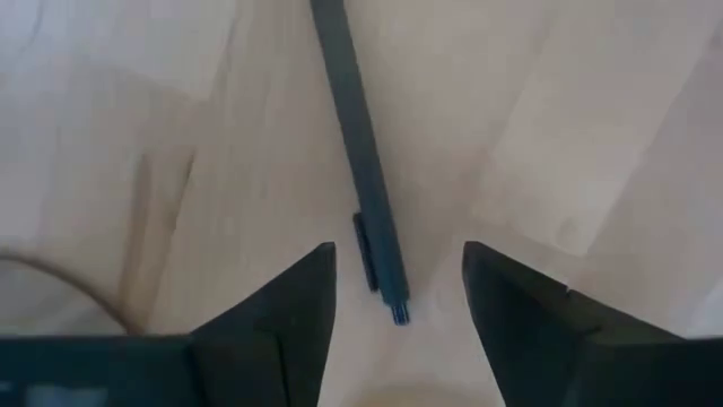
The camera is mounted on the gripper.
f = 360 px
Report the dark grey pen @ (360,158)'s offset above or below the gripper's aim line in the gripper's own frame.
Answer: In end-effector coordinates, the vertical delta from the gripper's pointing axis to the dark grey pen @ (360,158) is 29 mm up.
How far left/right must the TCP travel to sit in line with the dark grey pen @ (360,158)?
Answer: The off-center distance of the dark grey pen @ (360,158) from the gripper centerline is 11 mm to the left.
Please estimate how far the dark grey pen @ (360,158) lies ahead of the gripper tips along its pointing axis.
Answer: Only counting the approach direction, the dark grey pen @ (360,158) is forward of the fingertip plane by 10 mm.
